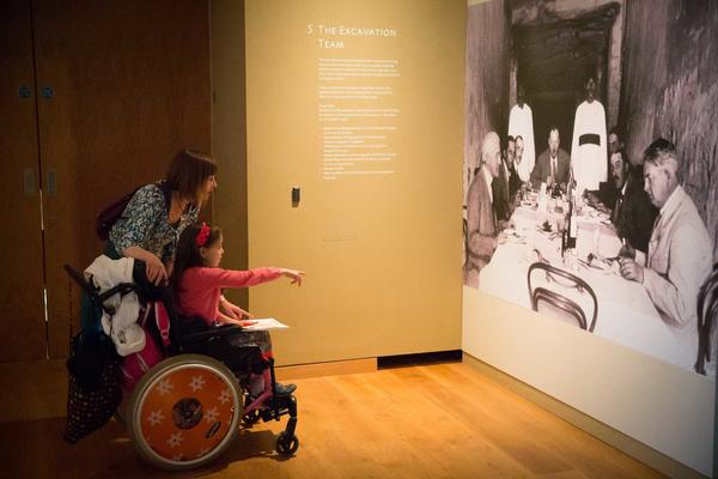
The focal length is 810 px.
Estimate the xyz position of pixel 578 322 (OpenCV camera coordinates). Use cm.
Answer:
(114, 43, 421)

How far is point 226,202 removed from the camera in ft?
17.1

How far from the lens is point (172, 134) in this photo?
5543mm

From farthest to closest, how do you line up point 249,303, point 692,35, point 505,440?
point 249,303 → point 505,440 → point 692,35

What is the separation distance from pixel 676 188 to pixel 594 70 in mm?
815

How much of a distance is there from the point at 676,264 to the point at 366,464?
1.67 m

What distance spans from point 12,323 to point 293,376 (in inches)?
76.5

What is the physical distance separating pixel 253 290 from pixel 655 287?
239 cm

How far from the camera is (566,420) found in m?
4.38

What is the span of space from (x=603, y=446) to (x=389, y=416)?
114 cm

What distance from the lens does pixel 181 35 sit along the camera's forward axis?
18.0 ft

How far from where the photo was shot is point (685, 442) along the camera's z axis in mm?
3527

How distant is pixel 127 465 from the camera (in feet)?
12.5

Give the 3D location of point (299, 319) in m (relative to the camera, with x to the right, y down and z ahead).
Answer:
(-0.37, 0.50, 5.09)

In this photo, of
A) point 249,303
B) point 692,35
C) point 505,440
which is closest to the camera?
point 692,35

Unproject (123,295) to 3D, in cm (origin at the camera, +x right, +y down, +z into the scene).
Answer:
(-105, 25, 360)

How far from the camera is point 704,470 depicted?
11.3 feet

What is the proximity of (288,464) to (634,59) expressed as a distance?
2464 mm

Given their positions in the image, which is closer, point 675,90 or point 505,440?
point 675,90

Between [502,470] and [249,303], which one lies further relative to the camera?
[249,303]

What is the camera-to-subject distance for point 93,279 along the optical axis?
3639 millimetres

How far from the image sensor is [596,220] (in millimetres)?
4004

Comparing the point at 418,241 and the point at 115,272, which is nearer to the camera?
the point at 115,272
